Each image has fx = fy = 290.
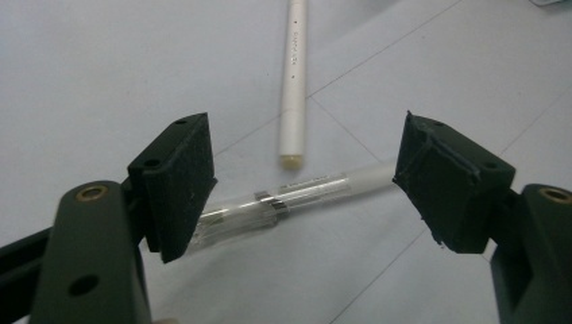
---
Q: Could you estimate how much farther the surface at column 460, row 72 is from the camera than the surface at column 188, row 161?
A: 9.3 centimeters more distance.
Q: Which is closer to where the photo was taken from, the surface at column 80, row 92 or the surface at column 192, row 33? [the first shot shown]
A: Looks like the surface at column 80, row 92.
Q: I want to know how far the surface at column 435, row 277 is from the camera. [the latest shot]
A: 12.4 centimeters or so.
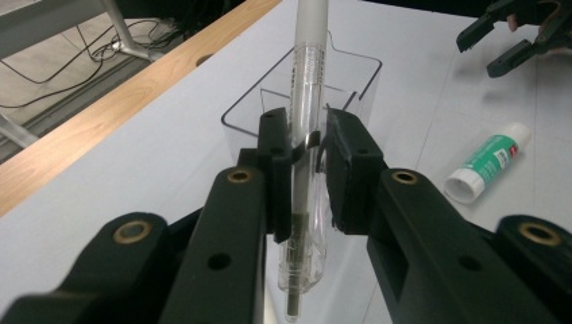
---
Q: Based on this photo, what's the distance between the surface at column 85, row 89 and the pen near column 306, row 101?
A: They're about 176.6 centimeters apart.
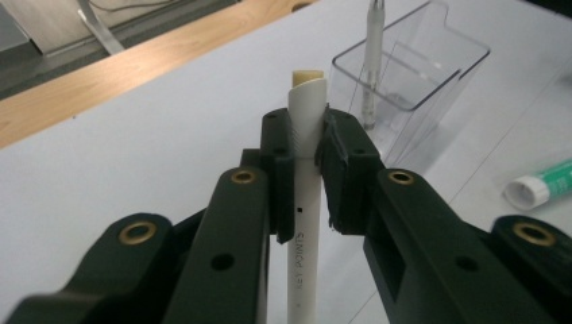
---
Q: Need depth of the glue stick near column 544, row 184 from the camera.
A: Looks like 23.0 centimeters.
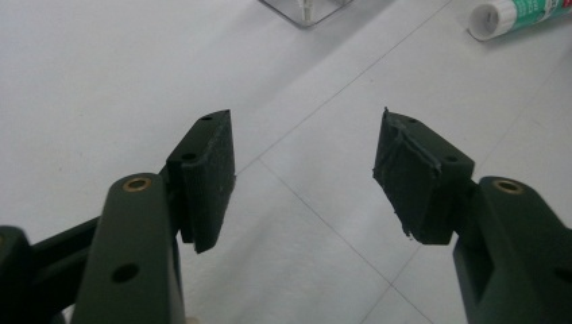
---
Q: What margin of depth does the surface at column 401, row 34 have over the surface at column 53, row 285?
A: The surface at column 401, row 34 sits 15.6 centimeters further back.
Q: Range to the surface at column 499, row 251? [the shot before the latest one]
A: 6.4 centimeters or so.
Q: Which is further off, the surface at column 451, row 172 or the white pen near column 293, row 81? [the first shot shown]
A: It would be the white pen near column 293, row 81.
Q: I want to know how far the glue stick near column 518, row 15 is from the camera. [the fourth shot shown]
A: The glue stick near column 518, row 15 sits about 20.1 centimeters away.
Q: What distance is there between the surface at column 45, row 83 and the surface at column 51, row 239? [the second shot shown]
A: My estimate is 175.3 centimeters.
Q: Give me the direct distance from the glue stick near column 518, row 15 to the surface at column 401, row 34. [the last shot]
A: ~7.7 centimeters
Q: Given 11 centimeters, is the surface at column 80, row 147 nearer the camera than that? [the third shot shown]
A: no
